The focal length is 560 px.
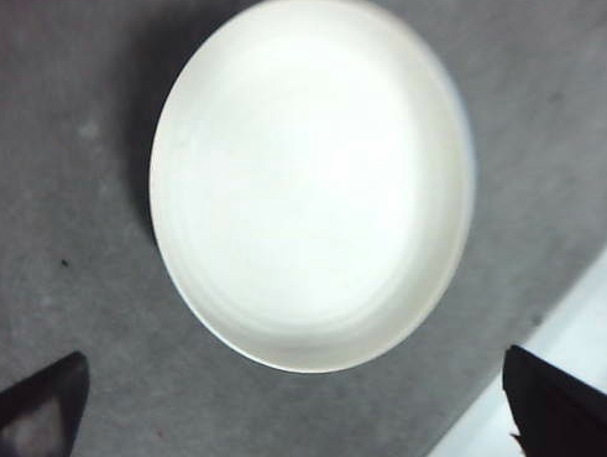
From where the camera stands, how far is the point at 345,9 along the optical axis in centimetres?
31.8

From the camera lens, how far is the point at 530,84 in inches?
16.04

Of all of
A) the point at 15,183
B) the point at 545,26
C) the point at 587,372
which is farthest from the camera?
the point at 587,372

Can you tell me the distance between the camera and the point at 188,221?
0.309 meters

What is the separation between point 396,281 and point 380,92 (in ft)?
0.391

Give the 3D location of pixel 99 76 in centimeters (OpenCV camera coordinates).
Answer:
(-10.7, -8.0, 29.5)

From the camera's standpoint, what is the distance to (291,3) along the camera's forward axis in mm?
302

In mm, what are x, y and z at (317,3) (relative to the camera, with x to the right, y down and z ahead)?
(7, -124, 309)

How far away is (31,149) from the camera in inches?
11.22

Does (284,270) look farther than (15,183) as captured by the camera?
Yes

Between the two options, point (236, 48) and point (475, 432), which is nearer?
point (236, 48)

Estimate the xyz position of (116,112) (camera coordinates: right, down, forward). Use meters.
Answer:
(-0.100, -0.062, 0.300)

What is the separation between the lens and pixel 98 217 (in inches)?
11.78

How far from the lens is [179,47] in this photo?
31.1cm

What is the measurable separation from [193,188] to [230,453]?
16.1cm

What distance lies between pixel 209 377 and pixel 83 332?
7.6 cm

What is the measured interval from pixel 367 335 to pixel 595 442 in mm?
258

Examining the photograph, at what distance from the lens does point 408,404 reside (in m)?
0.387

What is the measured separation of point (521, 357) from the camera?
113 millimetres

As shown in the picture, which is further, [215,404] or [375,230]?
[375,230]

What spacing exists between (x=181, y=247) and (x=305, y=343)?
9.6cm

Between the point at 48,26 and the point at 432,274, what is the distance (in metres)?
0.258

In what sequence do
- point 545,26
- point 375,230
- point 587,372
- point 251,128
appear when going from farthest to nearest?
point 587,372
point 545,26
point 375,230
point 251,128
